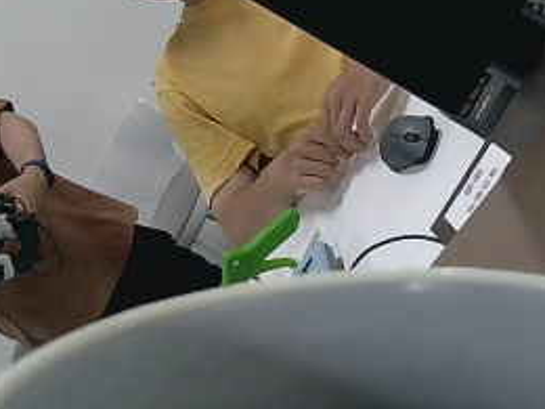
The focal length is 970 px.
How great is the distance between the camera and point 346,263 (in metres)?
1.230

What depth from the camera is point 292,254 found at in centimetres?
141.1

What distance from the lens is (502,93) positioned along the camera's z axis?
39.77 inches

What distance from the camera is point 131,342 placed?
14.1cm

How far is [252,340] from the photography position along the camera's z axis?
0.150 m

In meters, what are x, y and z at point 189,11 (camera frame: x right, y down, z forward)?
(-0.136, -0.318, 1.623)

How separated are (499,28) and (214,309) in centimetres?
67.5

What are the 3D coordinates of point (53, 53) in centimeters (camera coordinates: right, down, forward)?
(-60.0, -41.2, 269.7)

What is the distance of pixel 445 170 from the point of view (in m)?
1.087

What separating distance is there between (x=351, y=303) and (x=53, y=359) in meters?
0.047

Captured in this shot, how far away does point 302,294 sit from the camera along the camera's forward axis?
15.2 centimetres

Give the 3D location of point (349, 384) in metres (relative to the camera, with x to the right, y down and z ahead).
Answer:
(0.012, 0.029, 0.152)

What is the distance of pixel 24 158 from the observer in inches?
77.03

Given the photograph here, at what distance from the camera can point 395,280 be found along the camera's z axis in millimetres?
150
